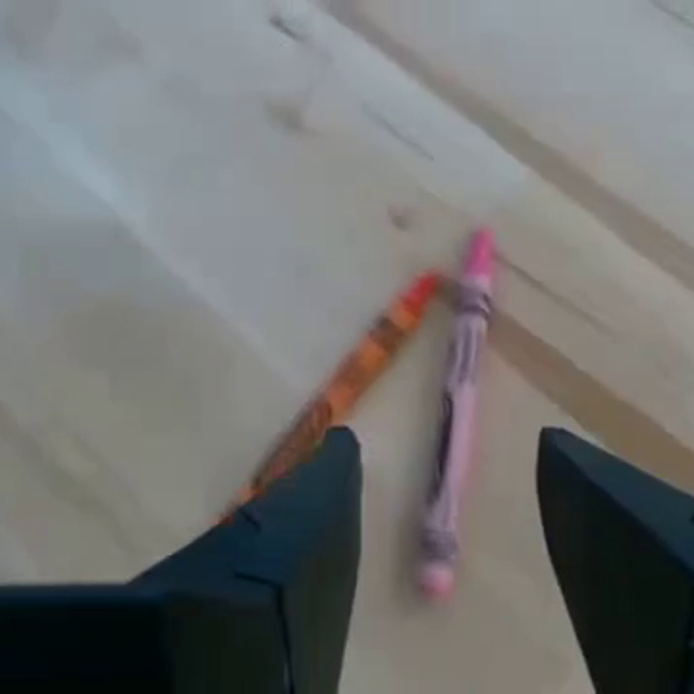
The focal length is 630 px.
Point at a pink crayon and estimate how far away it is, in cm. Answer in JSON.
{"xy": [440, 546], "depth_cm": 15.6}
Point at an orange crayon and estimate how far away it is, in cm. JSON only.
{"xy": [369, 359], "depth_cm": 16.4}
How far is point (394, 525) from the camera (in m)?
0.159
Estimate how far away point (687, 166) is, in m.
0.163
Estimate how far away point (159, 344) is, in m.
0.176
